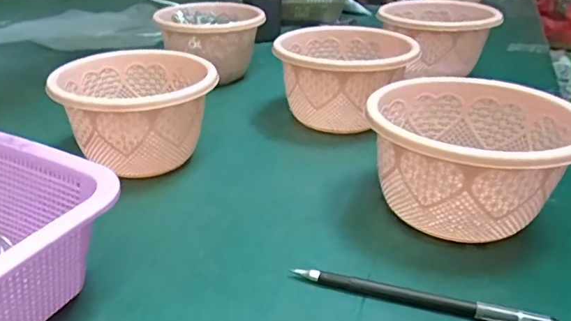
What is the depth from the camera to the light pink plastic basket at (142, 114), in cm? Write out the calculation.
Edges: (45, 83), (218, 83)
Physical size across the line of sight ≈ 16.3 cm
Apparent size = 218 − 45 = 173 px
Focal length ≈ 500 px
Distance from the camera = focal length × physical size ÷ apparent size = 500 × 16.3 ÷ 173 = 47.1 cm
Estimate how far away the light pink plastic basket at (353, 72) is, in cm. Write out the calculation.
Edges: (272, 53), (420, 53)
Physical size across the line of sight ≈ 16.1 cm
Apparent size = 420 − 272 = 148 px
Distance from the camera = focal length × physical size ÷ apparent size = 500 × 16.1 ÷ 148 = 54.4 cm
